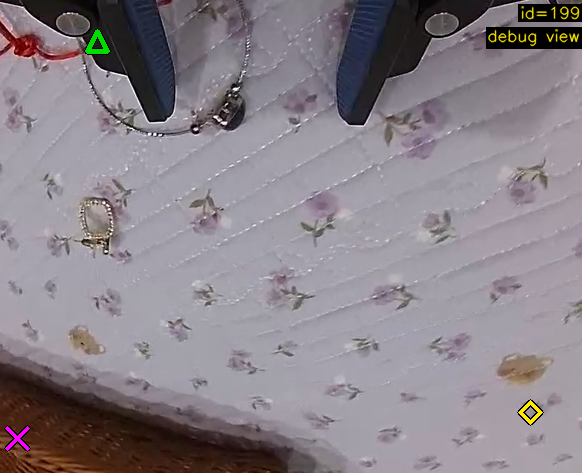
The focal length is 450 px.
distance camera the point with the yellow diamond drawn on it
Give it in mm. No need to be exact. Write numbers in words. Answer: one hundred eighty-two millimetres
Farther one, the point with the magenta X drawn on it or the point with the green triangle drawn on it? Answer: the point with the magenta X drawn on it
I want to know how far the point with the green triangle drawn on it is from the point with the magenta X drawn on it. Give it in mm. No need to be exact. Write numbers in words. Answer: two hundred thirty-six millimetres
